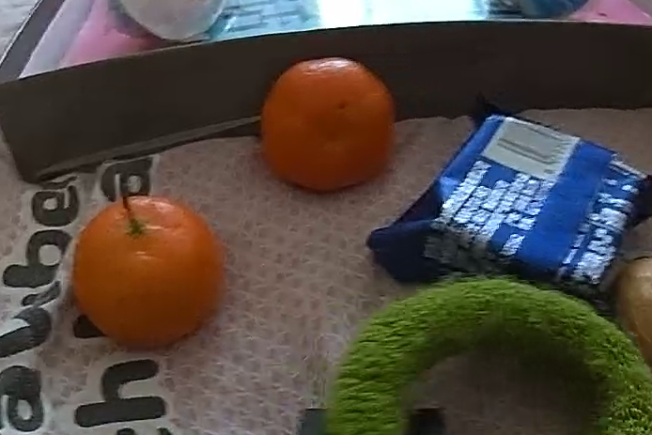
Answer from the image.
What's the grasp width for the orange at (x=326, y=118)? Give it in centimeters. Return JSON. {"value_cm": 3.8}
